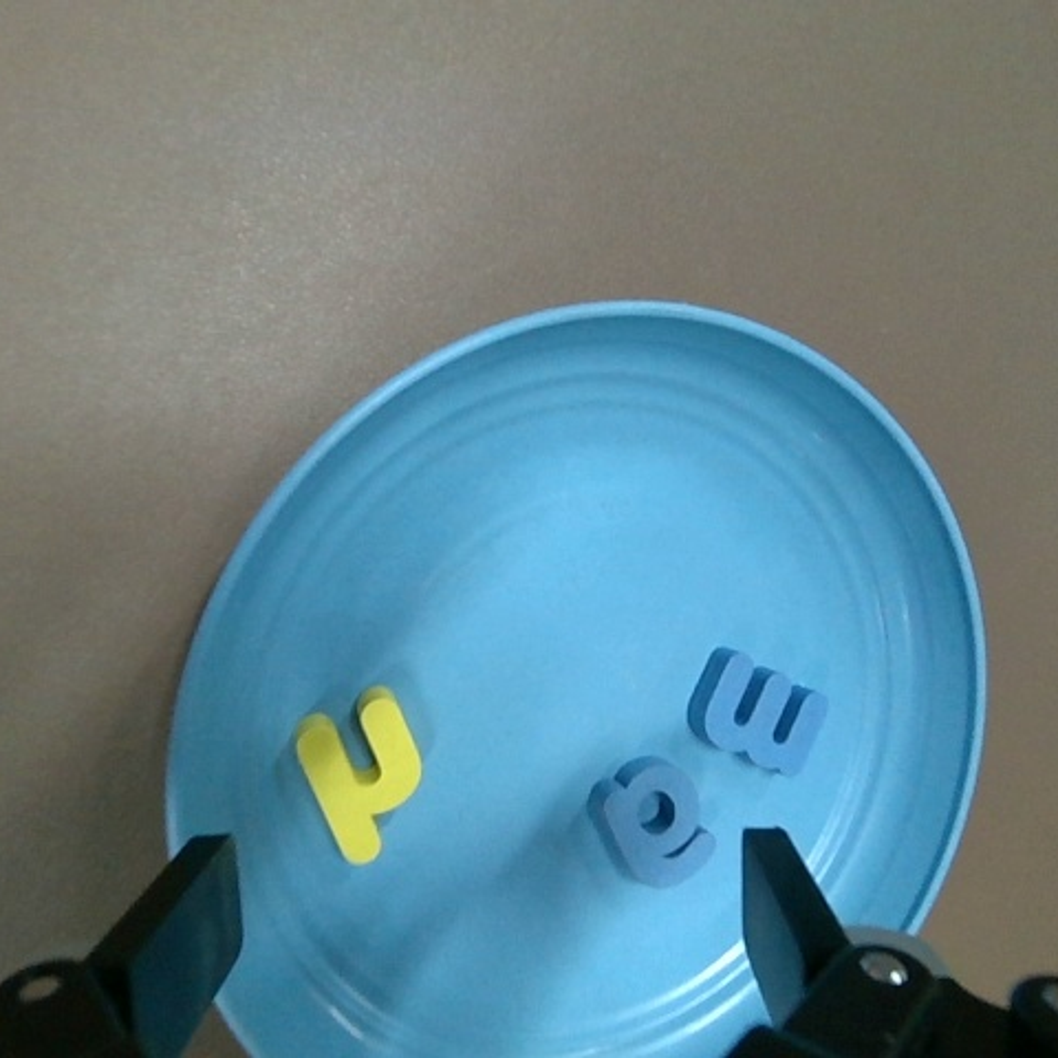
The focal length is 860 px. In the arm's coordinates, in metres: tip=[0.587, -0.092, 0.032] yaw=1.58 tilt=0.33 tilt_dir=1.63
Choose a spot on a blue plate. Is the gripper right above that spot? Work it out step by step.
Blue plate: at (501, 574)
Going straight down, the gripper lands at: (451, 777)
Offset right in the image ≈ 0.013 m
Offset up in the image ≈ 0.047 m
Image right, in the arm's axes = (cos(yaw), sin(yaw)) = (cos(1.58), sin(1.58)) = (-0.009, 1.000)
Image up, in the arm's axes = (-sin(yaw), cos(yaw)) = (-1.000, -0.009)
Move = offset right × image right + offset up × image up = 0.013 × (-0.009, 1.000) + 0.047 × (-1.000, -0.009) = (-0.047, 0.013) m
Target = tip + move = (0.587, -0.092) + (-0.047, 0.013) = (0.540, -0.079) m
Distance to move = √((-0.047)² + 0.013²) = 0.049 m
Lined up (within 0.02 m)? 0.049 ≥ 0.02, so no
